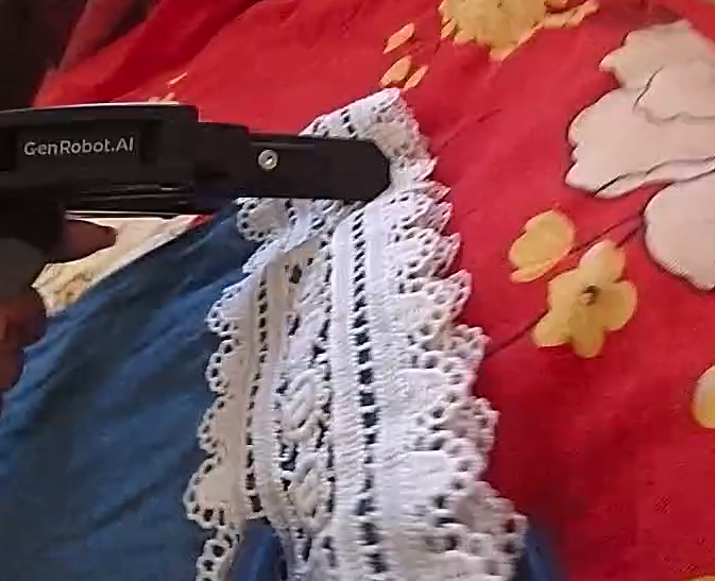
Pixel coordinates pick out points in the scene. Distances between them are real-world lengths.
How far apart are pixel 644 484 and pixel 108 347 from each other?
17.8cm

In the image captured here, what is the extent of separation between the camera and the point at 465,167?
189mm

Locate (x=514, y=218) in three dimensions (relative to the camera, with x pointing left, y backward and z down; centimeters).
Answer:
(-3.8, -15.7, -1.8)

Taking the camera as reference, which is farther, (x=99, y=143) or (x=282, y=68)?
(x=282, y=68)

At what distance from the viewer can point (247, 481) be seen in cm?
13.3

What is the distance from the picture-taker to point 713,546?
0.090 meters

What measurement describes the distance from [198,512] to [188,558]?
0.012m

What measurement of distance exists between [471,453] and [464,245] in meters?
0.068

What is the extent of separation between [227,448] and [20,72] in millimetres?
134

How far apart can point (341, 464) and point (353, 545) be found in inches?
0.69

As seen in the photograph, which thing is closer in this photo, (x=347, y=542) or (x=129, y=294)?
(x=347, y=542)

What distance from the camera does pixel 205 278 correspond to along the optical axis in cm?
21.5

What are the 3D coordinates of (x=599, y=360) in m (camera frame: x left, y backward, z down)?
(-0.046, -0.119, 0.013)

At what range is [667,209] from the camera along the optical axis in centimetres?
13.2

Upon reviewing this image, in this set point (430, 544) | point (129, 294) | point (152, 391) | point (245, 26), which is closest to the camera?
point (430, 544)

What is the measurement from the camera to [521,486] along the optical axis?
114mm

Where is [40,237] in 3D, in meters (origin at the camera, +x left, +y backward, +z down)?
(0.087, -0.165, -0.017)

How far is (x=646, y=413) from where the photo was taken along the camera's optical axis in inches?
4.26

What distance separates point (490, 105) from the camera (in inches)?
8.23

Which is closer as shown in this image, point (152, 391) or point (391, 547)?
point (391, 547)

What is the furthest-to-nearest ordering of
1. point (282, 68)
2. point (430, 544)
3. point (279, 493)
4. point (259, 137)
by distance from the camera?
1. point (282, 68)
2. point (259, 137)
3. point (279, 493)
4. point (430, 544)

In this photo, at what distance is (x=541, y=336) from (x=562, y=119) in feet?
0.258

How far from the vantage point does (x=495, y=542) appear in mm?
95
